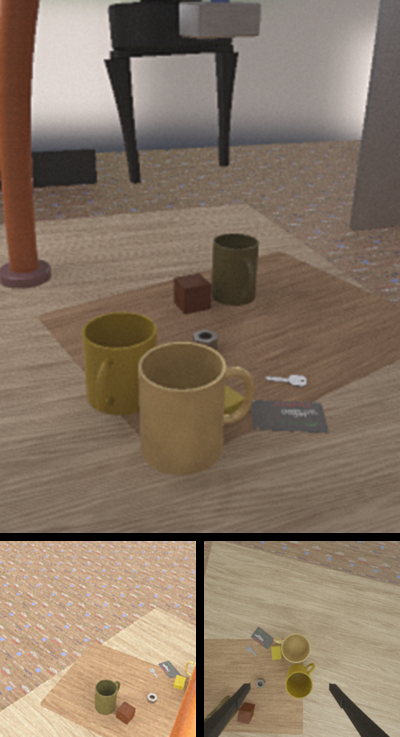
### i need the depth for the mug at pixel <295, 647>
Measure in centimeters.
about 40 cm

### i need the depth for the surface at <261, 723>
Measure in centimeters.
about 41 cm

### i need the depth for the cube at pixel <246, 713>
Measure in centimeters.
about 35 cm

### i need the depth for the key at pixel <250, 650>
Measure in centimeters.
about 39 cm

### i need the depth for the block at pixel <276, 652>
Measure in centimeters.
about 38 cm

